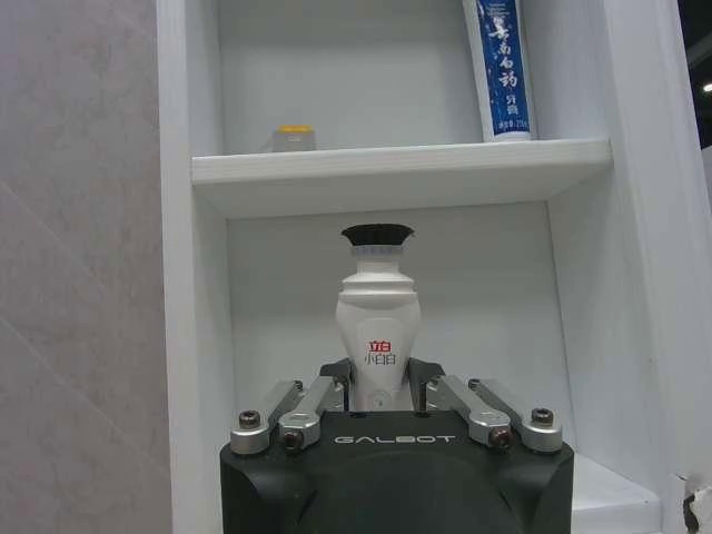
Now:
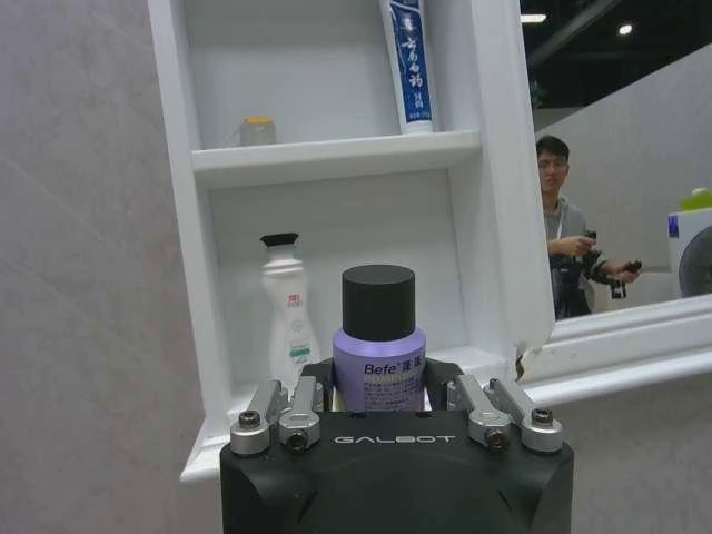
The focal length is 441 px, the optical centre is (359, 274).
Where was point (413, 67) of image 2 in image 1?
[504, 62]
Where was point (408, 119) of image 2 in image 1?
[497, 130]
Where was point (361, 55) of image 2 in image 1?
[432, 54]
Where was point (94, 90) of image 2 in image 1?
[104, 98]
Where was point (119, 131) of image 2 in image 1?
[128, 146]
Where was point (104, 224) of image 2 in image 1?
[96, 258]
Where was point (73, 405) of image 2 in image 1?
[25, 497]
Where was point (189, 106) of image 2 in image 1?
[202, 105]
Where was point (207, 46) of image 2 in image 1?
[240, 44]
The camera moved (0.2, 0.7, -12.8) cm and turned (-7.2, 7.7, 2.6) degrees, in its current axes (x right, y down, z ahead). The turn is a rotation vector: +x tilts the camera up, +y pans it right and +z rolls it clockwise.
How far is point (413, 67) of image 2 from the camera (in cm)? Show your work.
Same point in image 1: (504, 62)
Lens distortion: small
Corrected for the turn = (504, 62) rotated by (7.2, -7.7, -2.6) degrees = (437, -8)
Parallax in y = -8 - 67 = -75 px
Pixels from centre = -8 - 274 = -282 px
Depth = (focal length * move down - pixels from centre * move ahead) / parallax = (441 * 0.7 - (-282) * (-12.8)) / (-75) = (308.7 - 3609.6) / (-75) = -3300.9 / (-75) = 44.0 cm
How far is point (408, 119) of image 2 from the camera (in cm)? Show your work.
Same point in image 1: (497, 130)
Lens distortion: small
Corrected for the turn = (497, 130) rotated by (7.2, -7.7, -2.6) degrees = (431, 66)
Parallax in y = 66 - 119 = -53 px
Pixels from centre = 66 - 274 = -208 px
Depth = (focal length * move down - pixels from centre * move ahead) / parallax = (441 * 0.7 - (-208) * (-12.8)) / (-53) = (308.7 - 2662.4) / (-53) = -2353.7 / (-53) = 44.4 cm
